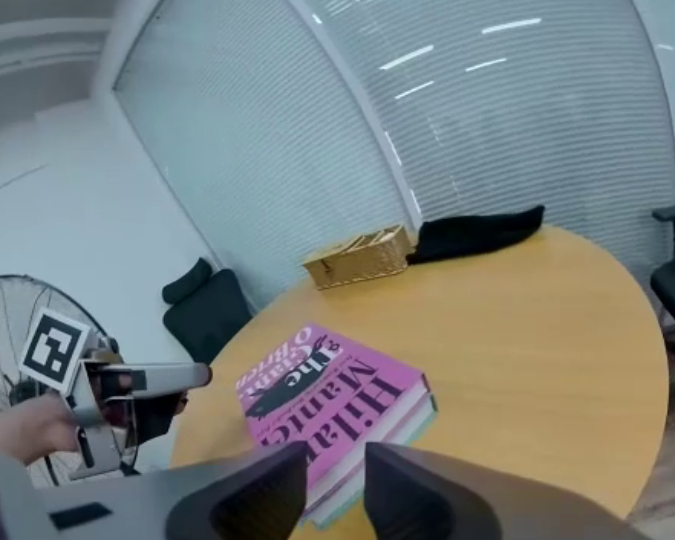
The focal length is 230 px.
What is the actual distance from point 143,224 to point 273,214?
78.0 cm

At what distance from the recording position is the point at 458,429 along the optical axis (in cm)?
16.5

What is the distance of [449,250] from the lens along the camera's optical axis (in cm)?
50.1

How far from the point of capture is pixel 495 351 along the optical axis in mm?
226

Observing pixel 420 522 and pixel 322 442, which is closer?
pixel 420 522

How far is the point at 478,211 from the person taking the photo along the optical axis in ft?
2.448

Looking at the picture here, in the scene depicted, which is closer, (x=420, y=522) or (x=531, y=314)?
(x=420, y=522)

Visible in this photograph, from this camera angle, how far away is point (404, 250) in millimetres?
569

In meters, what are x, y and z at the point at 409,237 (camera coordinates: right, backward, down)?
(0.229, -0.737, -0.108)

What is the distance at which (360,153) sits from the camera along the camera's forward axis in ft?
2.631

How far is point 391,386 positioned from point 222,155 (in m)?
1.135

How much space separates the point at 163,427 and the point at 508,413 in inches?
14.22

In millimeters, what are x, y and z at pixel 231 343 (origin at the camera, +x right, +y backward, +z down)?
(-342, -678, 224)

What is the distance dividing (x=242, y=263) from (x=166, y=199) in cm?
59.6

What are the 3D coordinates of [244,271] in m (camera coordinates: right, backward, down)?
(-0.514, -1.244, -0.004)

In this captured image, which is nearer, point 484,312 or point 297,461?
point 297,461

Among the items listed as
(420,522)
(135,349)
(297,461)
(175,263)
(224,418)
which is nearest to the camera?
(420,522)

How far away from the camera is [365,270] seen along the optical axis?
1.954ft

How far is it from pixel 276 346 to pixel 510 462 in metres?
0.483

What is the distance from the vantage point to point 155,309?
42.55 inches

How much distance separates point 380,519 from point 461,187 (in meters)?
0.877

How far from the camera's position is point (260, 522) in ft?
0.157

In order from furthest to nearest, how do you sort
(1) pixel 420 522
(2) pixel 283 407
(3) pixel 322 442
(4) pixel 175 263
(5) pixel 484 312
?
1. (4) pixel 175 263
2. (5) pixel 484 312
3. (2) pixel 283 407
4. (3) pixel 322 442
5. (1) pixel 420 522
